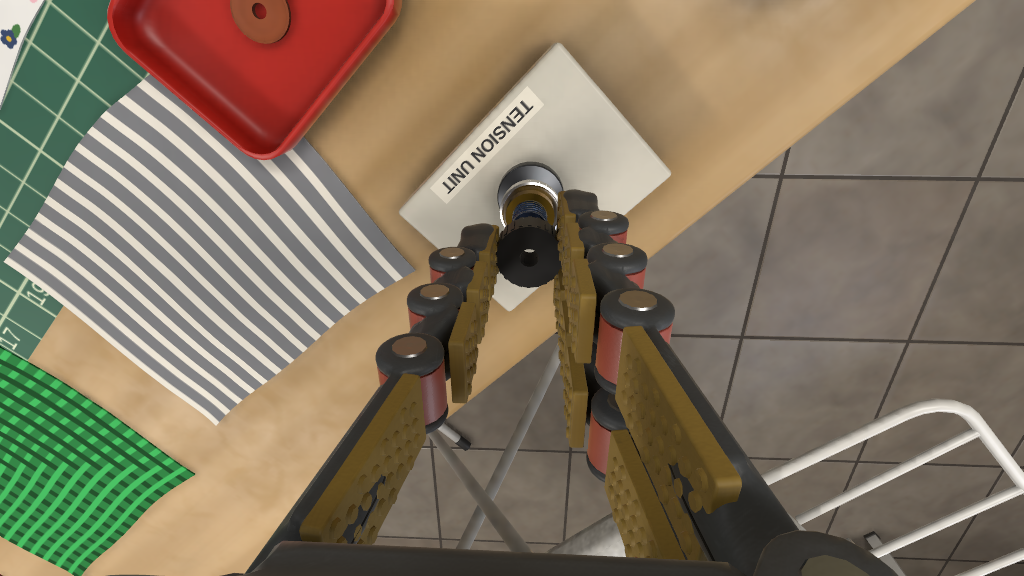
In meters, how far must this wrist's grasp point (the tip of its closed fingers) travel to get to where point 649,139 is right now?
0.130

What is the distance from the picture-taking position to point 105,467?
15.09 inches

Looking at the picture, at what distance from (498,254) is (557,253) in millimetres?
21

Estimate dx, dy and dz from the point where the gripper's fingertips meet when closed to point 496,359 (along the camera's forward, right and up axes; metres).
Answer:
(0.154, -0.015, -0.052)

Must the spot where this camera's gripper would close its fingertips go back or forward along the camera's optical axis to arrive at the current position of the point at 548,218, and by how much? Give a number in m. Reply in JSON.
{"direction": "forward", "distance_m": 0.046}

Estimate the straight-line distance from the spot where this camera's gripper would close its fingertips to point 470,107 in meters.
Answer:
0.123

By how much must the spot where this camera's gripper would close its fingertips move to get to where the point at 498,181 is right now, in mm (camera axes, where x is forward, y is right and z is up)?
(73, -11, 45)

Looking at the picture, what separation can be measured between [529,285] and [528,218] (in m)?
0.024

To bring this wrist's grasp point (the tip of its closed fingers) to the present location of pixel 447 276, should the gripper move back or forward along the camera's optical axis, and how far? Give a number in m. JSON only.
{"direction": "back", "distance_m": 0.022}

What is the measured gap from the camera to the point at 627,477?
0.321 feet

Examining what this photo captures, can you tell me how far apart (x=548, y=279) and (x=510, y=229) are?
0.023 m

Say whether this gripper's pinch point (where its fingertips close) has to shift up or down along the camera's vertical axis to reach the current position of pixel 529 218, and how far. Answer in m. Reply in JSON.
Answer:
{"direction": "up", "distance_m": 0.019}

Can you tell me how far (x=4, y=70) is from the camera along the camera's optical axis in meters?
0.254

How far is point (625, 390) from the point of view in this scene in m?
0.096

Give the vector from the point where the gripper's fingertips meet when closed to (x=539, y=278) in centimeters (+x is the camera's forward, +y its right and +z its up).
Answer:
(1.1, 0.5, -0.2)

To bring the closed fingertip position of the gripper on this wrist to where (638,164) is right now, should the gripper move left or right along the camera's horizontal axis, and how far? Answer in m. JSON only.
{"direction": "right", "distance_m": 0.054}

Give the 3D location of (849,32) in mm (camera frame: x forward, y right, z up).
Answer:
(231, 155, 118)

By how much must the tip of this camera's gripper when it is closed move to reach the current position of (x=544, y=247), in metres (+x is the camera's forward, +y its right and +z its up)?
(0.005, 0.007, 0.008)

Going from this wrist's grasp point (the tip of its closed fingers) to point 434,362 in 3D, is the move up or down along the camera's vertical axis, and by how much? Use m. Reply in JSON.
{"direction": "down", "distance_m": 0.022}

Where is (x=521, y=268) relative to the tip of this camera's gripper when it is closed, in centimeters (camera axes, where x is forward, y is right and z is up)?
(1.0, -0.1, 0.1)
